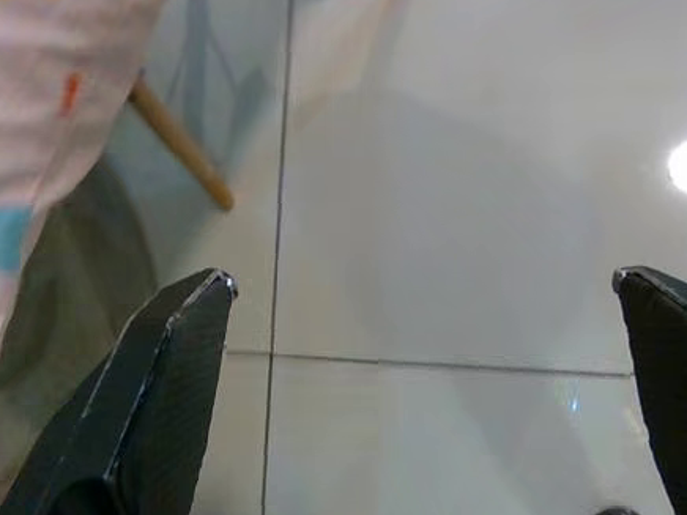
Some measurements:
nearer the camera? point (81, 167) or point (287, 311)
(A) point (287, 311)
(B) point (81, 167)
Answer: (B) point (81, 167)
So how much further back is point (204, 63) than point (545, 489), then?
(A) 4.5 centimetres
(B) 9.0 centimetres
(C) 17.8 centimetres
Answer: (C) 17.8 centimetres
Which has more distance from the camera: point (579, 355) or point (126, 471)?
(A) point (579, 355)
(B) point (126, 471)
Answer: (A) point (579, 355)
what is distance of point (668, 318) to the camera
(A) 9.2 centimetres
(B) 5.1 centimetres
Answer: (A) 9.2 centimetres
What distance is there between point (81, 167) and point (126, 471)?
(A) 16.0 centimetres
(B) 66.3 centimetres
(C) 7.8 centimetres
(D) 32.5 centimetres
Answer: (D) 32.5 centimetres
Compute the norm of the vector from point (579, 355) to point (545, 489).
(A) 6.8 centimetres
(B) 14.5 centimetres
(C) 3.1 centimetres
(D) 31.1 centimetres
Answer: (B) 14.5 centimetres
